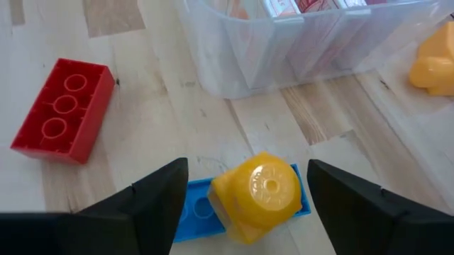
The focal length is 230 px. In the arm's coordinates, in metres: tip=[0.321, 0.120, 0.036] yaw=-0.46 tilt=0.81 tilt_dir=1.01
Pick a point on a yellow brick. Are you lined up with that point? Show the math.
Yellow brick: pixel (259, 190)
Going straight down, the gripper lands at: (249, 167)
Offset right in the picture ≈ 0.000 m
Offset up in the picture ≈ -0.014 m
Picture right, in the arm's axes = (cos(yaw), sin(yaw)) = (cos(-0.46), sin(-0.46)) = (0.896, -0.444)
Picture up, in the arm's axes = (-sin(yaw), cos(yaw)) = (0.444, 0.896)
Move = offset right · picture right + offset up · picture up = 0.000 · (0.896, -0.444) + (-0.014) · (0.444, 0.896) = (-0.006, -0.013) m
New position = tip + move = (0.321, 0.120) + (-0.006, -0.013) = (0.315, 0.107) m
Distance to move = √((-0.006)² + (-0.013)²) = 0.014 m
Lined up (within 0.02 m)? 0.014 < 0.02, so yes
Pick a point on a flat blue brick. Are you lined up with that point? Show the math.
Flat blue brick: pixel (198, 212)
Going straight down, the gripper lands at: (249, 167)
Offset right in the picture ≈ -0.023 m
Offset up in the picture ≈ -0.017 m
Picture right, in the arm's axes = (cos(yaw), sin(yaw)) = (cos(-0.46), sin(-0.46)) = (0.896, -0.444)
Picture up, in the arm's axes = (-sin(yaw), cos(yaw)) = (0.444, 0.896)
Move = offset right · picture right + offset up · picture up = -0.023 · (0.896, -0.444) + (-0.017) · (0.444, 0.896) = (-0.028, -0.005) m
New position = tip + move = (0.321, 0.120) + (-0.028, -0.005) = (0.293, 0.115) m
Distance to move = √((-0.028)² + (-0.005)²) = 0.028 m
Lined up (within 0.02 m)? 0.028 ≥ 0.02, so no
